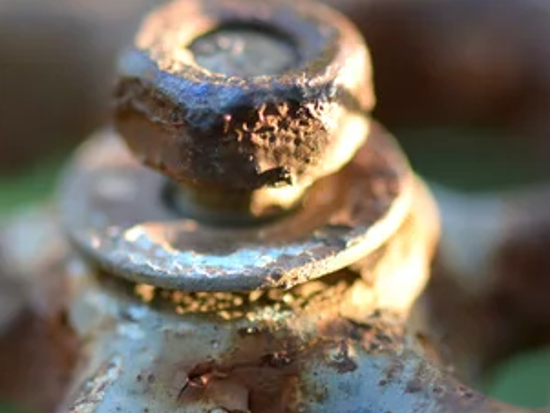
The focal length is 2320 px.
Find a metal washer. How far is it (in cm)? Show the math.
Location: (223, 251)
Edges: (63, 222), (406, 214)
Span in the image = √((406 - 63)² + (222 - 214)²) = 343 px
Physical span ≈ 1.8 cm
Distance from the camera = focal length · physical span / span in the image = 2320 · 1.8 / 343 = 12.2 cm
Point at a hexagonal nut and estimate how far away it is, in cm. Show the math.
Location: (243, 90)
Edges: (116, 94), (373, 88)
Span in the image = √((373 - 116)² + (94 - 88)²) = 257 px
Physical span ≈ 1.3 cm
Distance from the camera = focal length · physical span / span in the image = 2320 · 1.3 / 257 = 11.7 cm
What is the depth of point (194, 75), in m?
0.115
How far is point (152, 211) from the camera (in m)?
0.122
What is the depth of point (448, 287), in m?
0.126
